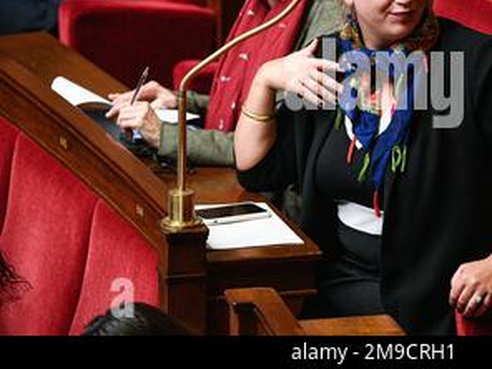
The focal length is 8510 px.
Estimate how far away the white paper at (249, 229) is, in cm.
1370.2
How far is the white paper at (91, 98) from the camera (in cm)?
1438.0
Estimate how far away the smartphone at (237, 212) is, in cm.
1378.1
